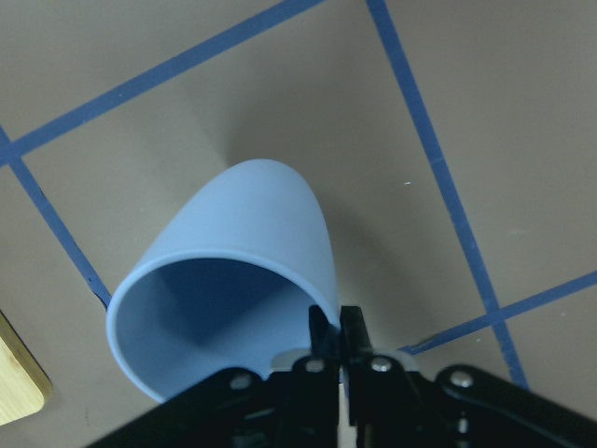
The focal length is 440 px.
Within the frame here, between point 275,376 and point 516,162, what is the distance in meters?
0.224

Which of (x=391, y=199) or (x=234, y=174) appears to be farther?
(x=391, y=199)

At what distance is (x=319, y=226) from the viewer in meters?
0.187

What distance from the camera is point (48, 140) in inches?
10.41

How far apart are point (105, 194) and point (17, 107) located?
2.76 inches

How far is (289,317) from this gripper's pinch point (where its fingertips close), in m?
0.043

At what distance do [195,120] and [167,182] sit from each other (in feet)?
0.140

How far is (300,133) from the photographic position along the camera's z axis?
0.869ft

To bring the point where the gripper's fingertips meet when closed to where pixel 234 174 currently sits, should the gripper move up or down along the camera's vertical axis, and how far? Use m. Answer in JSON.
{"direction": "up", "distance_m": 0.060}

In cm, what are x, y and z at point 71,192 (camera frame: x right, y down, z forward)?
(-14.8, -1.9, 27.4)

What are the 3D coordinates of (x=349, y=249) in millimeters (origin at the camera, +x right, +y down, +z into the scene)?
(29, 18, 289)

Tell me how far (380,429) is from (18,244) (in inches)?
11.18

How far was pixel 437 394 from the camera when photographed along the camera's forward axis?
103 millimetres

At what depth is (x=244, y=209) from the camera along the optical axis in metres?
0.156

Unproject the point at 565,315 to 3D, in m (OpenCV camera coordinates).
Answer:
(0.182, 0.066, 0.306)

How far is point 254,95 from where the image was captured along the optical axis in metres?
0.258

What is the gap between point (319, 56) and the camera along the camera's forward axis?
9.89 inches

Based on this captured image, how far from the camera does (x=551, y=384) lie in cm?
32.4

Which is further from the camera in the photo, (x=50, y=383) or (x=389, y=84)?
(x=50, y=383)

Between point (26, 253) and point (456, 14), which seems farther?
point (26, 253)

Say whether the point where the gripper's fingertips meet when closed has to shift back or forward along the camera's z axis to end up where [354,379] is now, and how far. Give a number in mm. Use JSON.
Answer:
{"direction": "back", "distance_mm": 47}

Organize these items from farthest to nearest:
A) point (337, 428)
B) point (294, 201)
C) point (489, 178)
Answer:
point (489, 178)
point (294, 201)
point (337, 428)

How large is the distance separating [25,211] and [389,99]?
23.9 cm

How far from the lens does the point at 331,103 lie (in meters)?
0.259

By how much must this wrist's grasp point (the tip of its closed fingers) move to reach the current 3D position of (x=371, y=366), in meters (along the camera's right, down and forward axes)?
(0.005, -0.003, -0.050)

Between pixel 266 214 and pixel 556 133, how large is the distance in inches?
8.13

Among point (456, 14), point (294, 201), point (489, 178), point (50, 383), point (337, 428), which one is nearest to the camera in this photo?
point (337, 428)
